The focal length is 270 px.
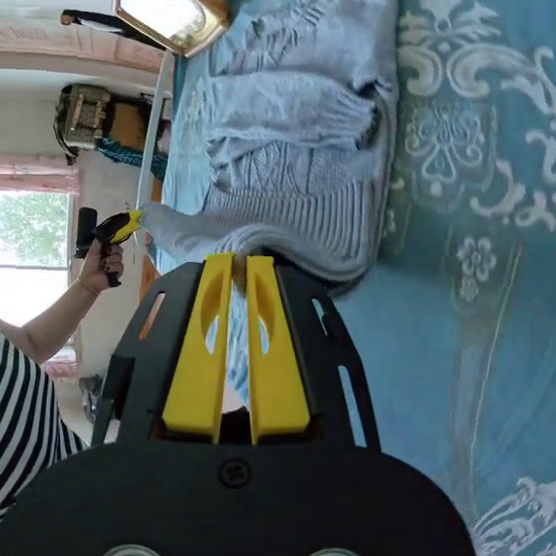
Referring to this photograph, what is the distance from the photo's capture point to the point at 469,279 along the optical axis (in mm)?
212

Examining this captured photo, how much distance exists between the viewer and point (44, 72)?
1.062m

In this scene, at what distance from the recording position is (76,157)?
5.969ft

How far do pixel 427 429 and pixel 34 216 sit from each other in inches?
143.49

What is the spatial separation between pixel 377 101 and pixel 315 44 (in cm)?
16.4

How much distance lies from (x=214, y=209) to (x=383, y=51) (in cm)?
43.5

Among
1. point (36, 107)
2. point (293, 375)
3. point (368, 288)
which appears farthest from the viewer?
point (36, 107)

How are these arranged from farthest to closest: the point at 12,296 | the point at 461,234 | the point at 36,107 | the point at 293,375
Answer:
the point at 12,296 → the point at 36,107 → the point at 461,234 → the point at 293,375

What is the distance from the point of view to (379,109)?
0.247 m

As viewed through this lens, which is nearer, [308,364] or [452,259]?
[308,364]

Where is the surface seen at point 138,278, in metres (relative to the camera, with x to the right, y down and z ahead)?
(-1.791, 0.025, 3.185)

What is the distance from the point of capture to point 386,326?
28.0cm

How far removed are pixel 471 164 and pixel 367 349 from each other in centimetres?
21.7

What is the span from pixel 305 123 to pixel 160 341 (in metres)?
0.350

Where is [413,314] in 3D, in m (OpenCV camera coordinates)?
(0.136, 0.037, 0.255)

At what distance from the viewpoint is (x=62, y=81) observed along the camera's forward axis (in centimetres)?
131.2

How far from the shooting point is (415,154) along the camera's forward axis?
24.5 centimetres

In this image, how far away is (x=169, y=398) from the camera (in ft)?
0.204

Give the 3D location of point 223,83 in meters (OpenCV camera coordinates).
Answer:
(-0.110, -0.437, 0.508)

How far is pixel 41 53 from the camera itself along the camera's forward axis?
0.933 m

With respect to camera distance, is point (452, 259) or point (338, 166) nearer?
point (452, 259)

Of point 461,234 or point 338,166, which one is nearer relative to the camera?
point 461,234

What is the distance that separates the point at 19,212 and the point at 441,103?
3664 mm
